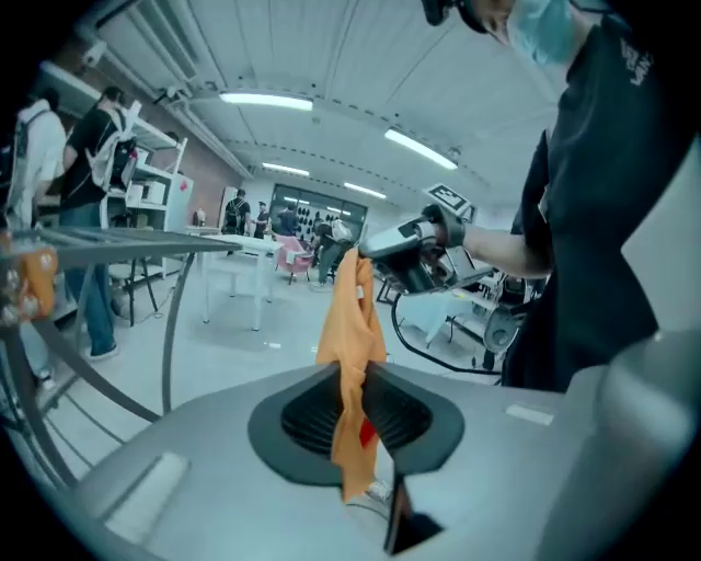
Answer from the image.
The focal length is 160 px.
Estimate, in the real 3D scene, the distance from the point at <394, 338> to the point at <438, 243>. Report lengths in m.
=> 1.867 m
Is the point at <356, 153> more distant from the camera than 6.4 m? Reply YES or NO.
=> NO
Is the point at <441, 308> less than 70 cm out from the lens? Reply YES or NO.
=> NO
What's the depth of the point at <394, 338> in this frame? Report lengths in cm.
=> 187.6 cm
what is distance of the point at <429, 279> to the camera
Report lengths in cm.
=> 23.6 cm
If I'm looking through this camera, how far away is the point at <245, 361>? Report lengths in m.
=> 1.010 m
